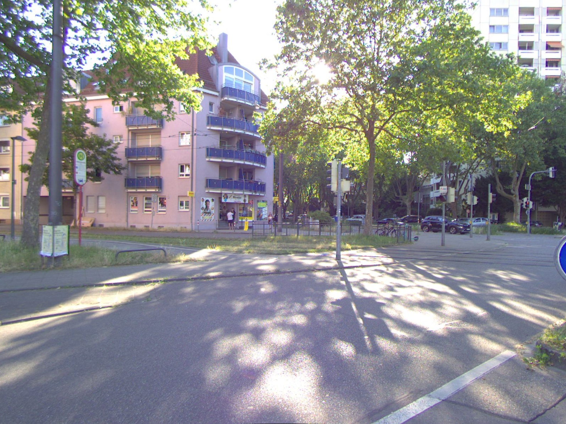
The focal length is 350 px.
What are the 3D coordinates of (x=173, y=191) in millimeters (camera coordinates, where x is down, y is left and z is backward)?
(-1741, 9811, -31229)

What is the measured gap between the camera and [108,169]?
33114 millimetres

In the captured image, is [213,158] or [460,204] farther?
[460,204]

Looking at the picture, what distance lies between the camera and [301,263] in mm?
10781

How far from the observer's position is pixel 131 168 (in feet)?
108

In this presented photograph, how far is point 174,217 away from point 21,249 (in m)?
20.1

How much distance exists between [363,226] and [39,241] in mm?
16078

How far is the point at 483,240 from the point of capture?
20630 mm

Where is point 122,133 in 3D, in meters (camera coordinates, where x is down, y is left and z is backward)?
(-7.02, 15.04, -32.72)

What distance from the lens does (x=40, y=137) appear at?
12.3 metres

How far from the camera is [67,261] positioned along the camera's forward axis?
10.3m

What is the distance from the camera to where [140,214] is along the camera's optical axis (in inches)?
1266

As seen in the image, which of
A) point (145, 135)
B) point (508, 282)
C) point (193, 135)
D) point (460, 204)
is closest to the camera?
point (508, 282)

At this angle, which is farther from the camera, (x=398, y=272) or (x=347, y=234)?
(x=347, y=234)

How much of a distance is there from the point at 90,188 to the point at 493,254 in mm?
33706

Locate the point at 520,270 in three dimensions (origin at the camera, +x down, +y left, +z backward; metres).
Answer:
(1.61, -6.80, -9.90)

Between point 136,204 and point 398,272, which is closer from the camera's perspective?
point 398,272

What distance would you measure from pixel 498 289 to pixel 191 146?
27.4 m

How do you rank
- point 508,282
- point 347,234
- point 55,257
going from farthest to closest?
point 347,234
point 55,257
point 508,282

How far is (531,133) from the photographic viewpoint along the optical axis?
3447cm

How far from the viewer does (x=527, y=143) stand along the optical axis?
1384 inches

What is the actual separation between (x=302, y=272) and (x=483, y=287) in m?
4.31

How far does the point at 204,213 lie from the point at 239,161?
19.4 ft
